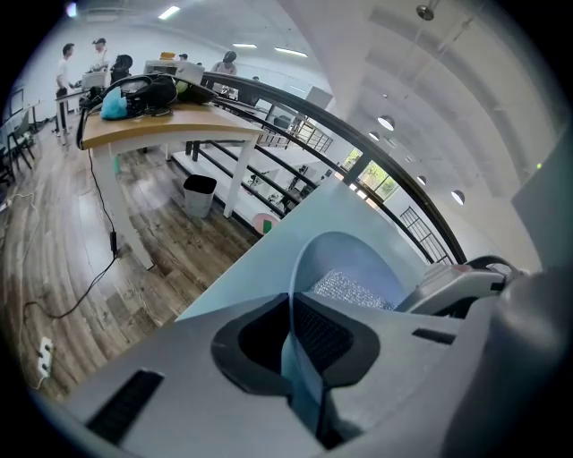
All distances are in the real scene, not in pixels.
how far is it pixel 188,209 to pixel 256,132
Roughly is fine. ~31 in
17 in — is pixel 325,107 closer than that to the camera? no
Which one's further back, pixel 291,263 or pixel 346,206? The more distant is pixel 346,206.
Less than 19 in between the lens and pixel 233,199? no
